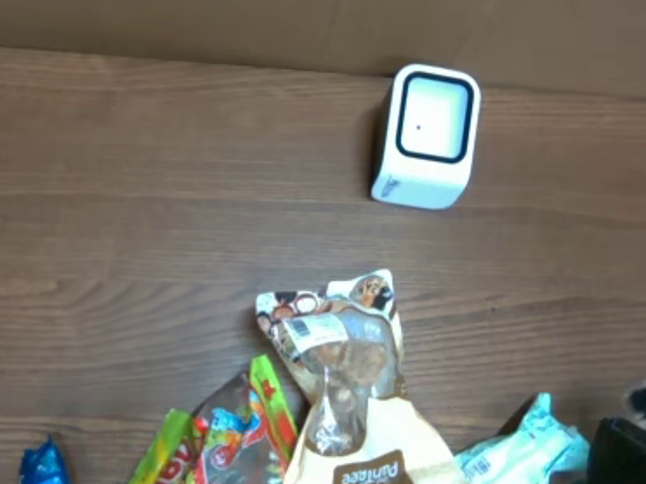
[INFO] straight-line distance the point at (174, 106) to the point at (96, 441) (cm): 34.1
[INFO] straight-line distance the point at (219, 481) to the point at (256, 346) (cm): 13.2
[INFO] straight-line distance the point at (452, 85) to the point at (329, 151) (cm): 14.2
